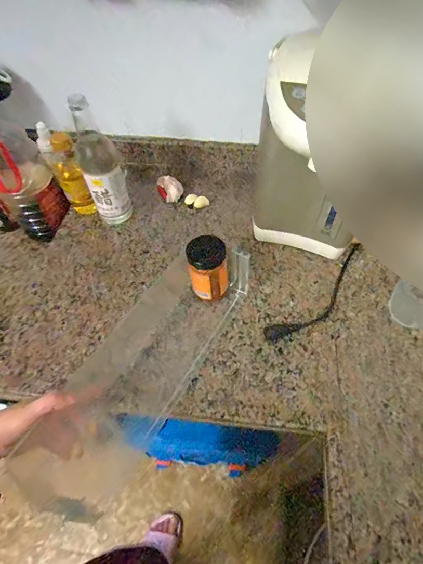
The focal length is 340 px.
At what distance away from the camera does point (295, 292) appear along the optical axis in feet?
1.873

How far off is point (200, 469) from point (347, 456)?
2.620ft

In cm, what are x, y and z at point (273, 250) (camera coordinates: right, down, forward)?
(11.6, -5.8, 61.6)

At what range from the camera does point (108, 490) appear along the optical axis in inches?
42.81

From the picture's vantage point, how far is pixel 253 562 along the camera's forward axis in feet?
3.218

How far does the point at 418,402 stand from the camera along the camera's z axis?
46.9 cm

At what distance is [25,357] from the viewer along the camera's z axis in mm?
519

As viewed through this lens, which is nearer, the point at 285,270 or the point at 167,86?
the point at 285,270

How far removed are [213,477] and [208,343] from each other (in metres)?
0.772

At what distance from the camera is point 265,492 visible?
1059 millimetres

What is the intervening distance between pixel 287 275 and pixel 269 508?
832 mm

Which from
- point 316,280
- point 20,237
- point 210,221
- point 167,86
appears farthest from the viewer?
point 167,86

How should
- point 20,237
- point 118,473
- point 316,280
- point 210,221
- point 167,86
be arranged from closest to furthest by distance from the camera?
point 316,280, point 210,221, point 20,237, point 167,86, point 118,473

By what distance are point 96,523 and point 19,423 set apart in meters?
0.904

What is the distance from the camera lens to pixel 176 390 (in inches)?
18.89

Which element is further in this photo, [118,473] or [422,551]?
[118,473]

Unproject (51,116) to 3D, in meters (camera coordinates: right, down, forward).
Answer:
(-0.419, -0.435, 0.873)

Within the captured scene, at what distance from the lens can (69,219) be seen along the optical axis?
0.675 metres

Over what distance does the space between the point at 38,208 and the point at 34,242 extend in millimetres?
110

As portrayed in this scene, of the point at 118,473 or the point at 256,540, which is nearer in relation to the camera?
the point at 256,540

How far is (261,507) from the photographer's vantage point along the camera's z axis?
104.4cm

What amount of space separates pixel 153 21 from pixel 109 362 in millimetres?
639

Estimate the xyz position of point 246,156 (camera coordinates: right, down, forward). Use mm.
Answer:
(76, -271, 712)
